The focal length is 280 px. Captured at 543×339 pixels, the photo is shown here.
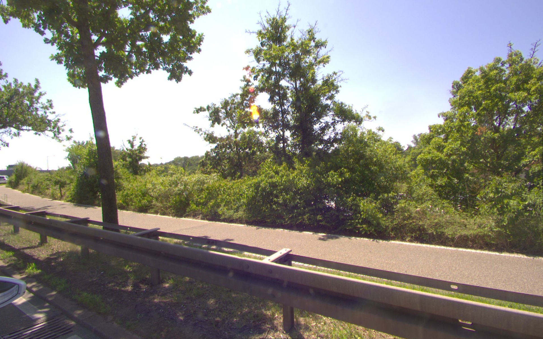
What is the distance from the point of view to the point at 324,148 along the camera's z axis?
940cm

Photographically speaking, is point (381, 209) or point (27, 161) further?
point (27, 161)

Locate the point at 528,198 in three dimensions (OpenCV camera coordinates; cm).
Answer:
(474, 42, 513)

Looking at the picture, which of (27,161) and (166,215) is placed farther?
(27,161)

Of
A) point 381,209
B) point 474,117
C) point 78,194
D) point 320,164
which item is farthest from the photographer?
point 78,194

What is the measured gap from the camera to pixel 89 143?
43.0ft

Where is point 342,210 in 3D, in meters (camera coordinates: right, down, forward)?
(1.79, 0.87, 7.00)

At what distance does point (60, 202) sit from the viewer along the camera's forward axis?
1406 cm

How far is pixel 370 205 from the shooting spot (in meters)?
5.78

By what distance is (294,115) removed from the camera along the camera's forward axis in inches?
371

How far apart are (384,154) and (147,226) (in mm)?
6330

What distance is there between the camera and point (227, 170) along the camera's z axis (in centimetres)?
1613

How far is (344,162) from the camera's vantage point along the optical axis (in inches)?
263

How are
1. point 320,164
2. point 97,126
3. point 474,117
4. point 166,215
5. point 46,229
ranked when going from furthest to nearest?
point 166,215
point 474,117
point 320,164
point 97,126
point 46,229

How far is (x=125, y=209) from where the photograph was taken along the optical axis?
1064 cm

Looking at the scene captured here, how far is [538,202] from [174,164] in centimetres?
1034

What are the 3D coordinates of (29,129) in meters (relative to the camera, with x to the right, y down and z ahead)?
(-11.86, -2.14, 13.61)

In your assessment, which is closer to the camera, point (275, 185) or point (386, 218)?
point (386, 218)

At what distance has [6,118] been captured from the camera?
38.1ft

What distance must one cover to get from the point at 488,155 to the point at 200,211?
7.73m

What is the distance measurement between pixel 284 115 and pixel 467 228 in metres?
6.47

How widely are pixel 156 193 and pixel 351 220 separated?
23.5 ft

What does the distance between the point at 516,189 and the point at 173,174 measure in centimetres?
998
